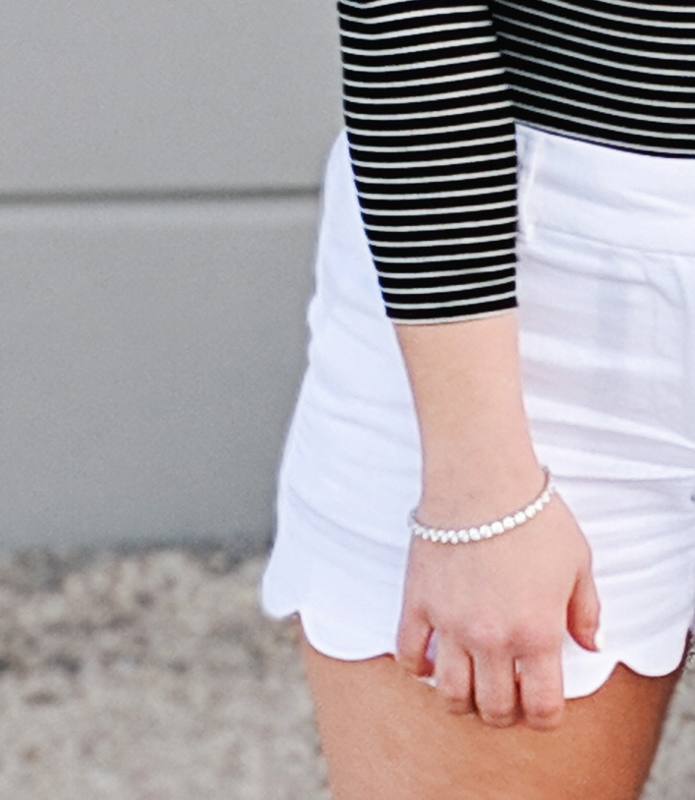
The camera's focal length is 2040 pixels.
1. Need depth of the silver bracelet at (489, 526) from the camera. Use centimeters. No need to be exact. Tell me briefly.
The camera is 90 cm from the silver bracelet at (489, 526).
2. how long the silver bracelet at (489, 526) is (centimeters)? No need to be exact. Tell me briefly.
Around 6 cm long.
